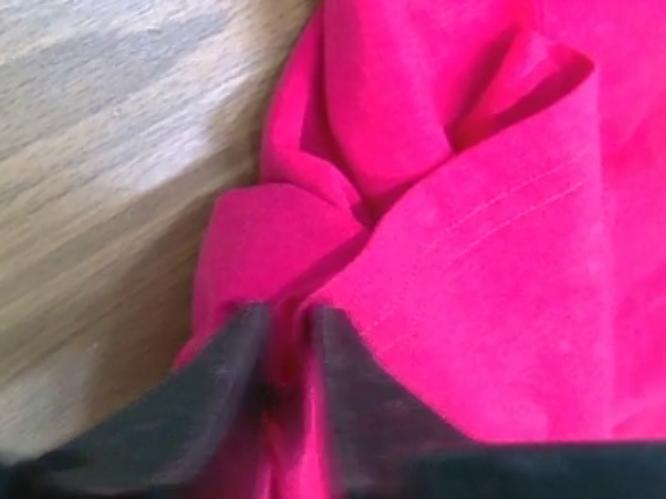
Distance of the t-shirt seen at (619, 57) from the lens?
Looks like 223 mm.
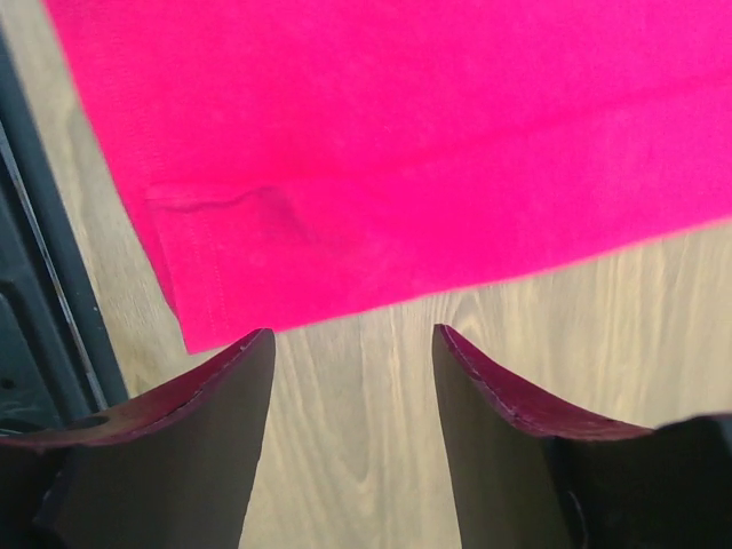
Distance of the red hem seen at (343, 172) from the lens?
Looks like 218 mm.
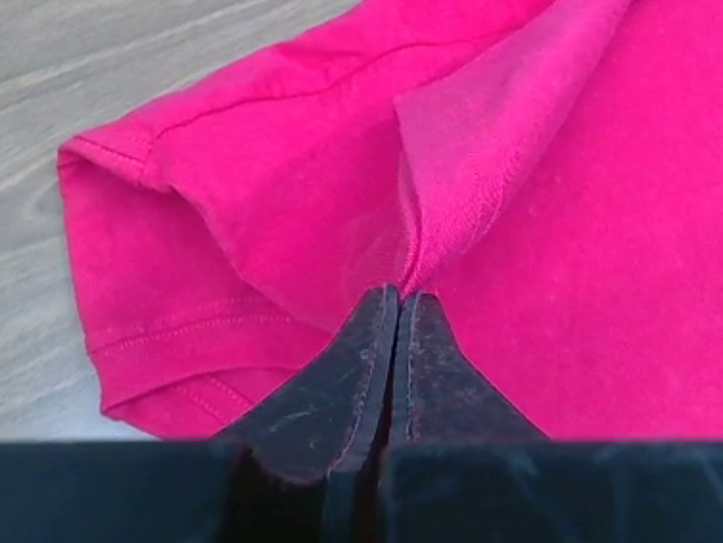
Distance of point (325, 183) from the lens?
Looks like 279 mm.
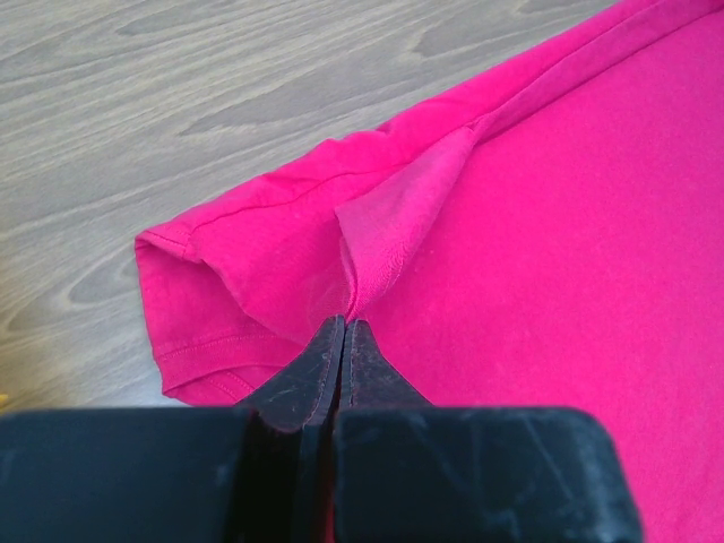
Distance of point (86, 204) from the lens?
Looks like 282 mm.
